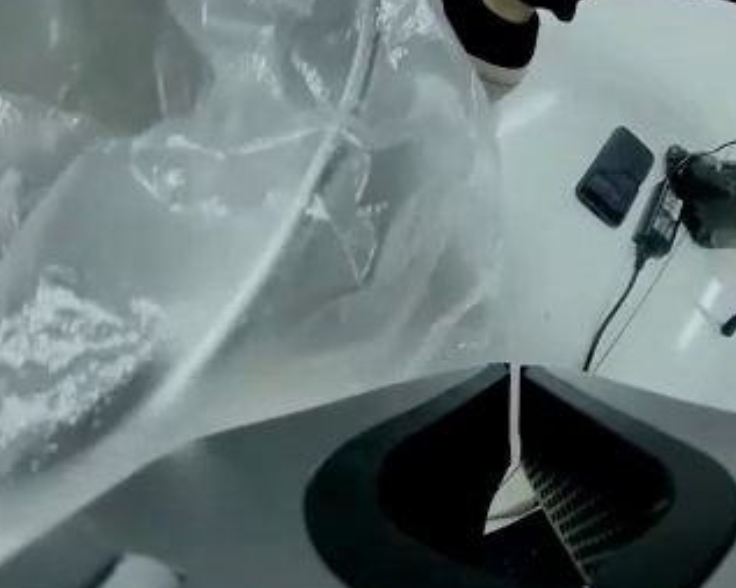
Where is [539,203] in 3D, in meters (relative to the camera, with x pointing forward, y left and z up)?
(0.381, -0.205, 0.107)

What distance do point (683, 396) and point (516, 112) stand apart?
46.1cm

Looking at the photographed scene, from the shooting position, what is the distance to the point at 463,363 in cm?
37.6

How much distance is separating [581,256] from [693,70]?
530 mm

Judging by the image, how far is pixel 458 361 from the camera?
1.234 feet

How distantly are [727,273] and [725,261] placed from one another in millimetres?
20

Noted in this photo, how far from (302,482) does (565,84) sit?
0.550 meters

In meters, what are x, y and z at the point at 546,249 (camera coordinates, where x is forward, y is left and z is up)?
(0.377, -0.208, 0.046)

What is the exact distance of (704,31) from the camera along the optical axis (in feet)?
1.275

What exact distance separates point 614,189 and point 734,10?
0.895 meters

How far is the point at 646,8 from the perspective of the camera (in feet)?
1.305

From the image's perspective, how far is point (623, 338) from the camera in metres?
0.363

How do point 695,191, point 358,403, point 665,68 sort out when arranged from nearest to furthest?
1. point 358,403
2. point 695,191
3. point 665,68

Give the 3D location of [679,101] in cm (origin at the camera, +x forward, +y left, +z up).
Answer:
(38.6, -53.3, 32.9)

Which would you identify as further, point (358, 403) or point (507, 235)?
point (507, 235)

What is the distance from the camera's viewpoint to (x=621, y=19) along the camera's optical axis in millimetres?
400

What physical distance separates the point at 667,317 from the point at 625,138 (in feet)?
0.906

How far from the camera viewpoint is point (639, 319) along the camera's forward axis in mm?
365

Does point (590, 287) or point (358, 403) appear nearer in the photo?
point (358, 403)

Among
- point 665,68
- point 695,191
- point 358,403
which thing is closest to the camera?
point 358,403

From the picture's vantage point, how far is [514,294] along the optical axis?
0.375m

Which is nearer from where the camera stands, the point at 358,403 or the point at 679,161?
the point at 358,403

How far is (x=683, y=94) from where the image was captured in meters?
0.387
